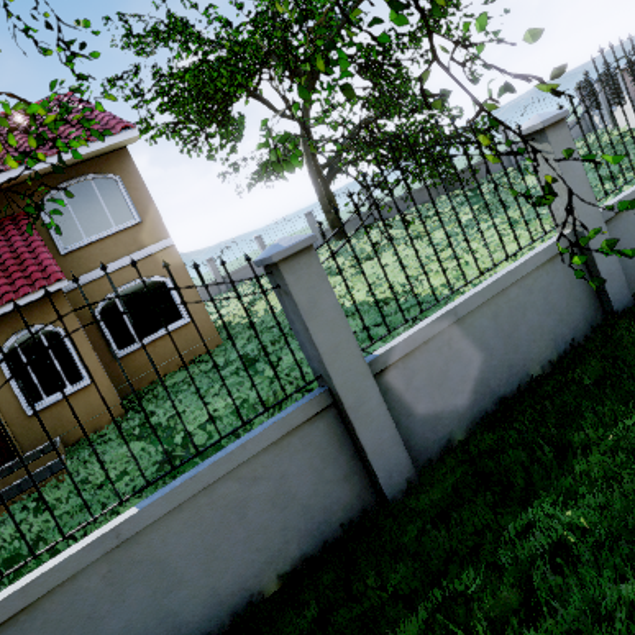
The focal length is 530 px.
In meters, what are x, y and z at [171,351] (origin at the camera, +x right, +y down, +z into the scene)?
(-4.01, 0.90, 14.17)

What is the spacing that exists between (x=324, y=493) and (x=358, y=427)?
653mm

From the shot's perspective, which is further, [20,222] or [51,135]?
[51,135]

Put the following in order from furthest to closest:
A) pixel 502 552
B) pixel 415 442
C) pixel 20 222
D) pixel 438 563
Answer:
pixel 20 222
pixel 415 442
pixel 438 563
pixel 502 552

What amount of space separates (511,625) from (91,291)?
1251 cm

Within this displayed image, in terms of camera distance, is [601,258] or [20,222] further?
[20,222]

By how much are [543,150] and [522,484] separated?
3.81m

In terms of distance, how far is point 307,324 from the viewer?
459 cm

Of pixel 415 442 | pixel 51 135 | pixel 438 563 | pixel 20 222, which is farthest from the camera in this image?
pixel 51 135

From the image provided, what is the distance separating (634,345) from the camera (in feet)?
18.4

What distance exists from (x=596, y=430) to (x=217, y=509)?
3350 millimetres

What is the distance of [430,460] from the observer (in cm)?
531

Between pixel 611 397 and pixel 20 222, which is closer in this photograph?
pixel 611 397

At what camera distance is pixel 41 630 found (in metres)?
3.73

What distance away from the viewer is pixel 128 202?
1363cm

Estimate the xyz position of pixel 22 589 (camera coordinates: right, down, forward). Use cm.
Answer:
(-207, 189, 366)

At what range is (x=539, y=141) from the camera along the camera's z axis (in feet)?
20.1

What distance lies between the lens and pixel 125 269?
536 inches

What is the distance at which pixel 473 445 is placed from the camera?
5.21 meters

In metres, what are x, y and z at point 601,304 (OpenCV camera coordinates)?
(3.39, -0.18, 6.54)

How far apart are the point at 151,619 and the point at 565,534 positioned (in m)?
3.07

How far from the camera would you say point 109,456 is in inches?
353

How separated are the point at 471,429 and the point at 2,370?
31.0ft
